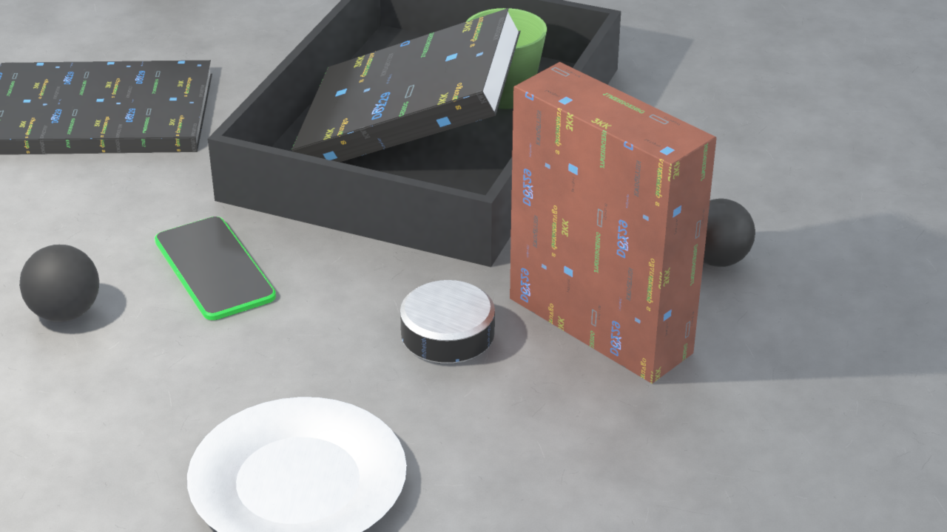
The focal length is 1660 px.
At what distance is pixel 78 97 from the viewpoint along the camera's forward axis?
1.799m

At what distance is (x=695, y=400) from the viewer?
4.718 feet

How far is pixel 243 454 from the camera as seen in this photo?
1.375 metres

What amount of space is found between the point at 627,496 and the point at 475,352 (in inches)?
8.25

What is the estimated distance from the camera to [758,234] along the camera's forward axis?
1.632m

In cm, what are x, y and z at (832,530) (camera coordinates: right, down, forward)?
(28.5, 21.0, 131.6)

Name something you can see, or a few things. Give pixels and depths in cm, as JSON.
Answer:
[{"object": "can", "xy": [447, 321], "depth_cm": 146.8}]

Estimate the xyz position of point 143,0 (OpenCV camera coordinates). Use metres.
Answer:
(-0.402, -0.324, 2.015)

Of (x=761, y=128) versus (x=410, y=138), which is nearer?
(x=410, y=138)

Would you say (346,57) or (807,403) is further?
(346,57)

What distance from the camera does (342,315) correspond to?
5.019 ft

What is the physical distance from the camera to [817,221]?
1.650 m

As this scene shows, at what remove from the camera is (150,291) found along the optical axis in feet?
5.113

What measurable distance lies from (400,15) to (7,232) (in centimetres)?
55.1

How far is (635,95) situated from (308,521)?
724mm

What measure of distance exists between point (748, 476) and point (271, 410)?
1.325 feet

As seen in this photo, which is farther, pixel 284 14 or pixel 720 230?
pixel 284 14

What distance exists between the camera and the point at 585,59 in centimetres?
175.5
